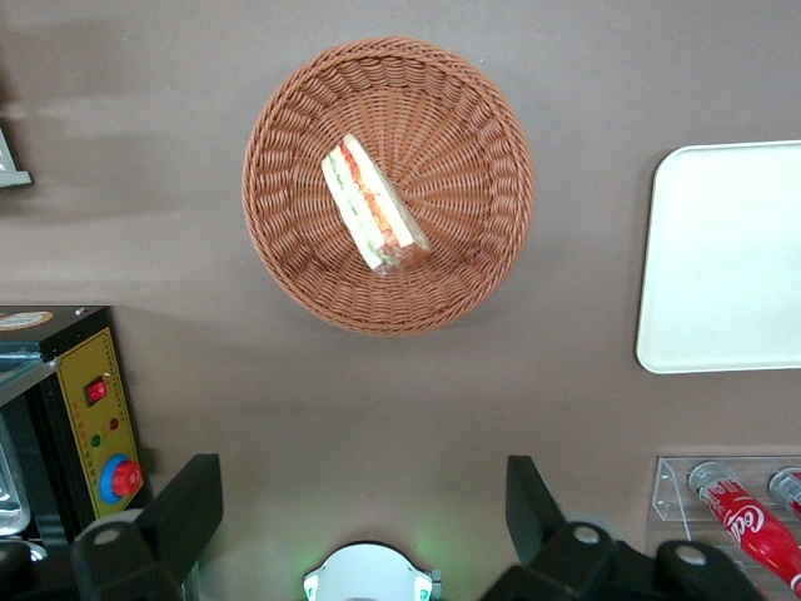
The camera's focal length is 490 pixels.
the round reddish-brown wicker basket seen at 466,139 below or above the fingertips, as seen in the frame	above
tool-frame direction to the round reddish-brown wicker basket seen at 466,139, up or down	up
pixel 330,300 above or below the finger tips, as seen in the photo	above
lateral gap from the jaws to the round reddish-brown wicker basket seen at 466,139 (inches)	3.1 right
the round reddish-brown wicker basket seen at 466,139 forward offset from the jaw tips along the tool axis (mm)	374
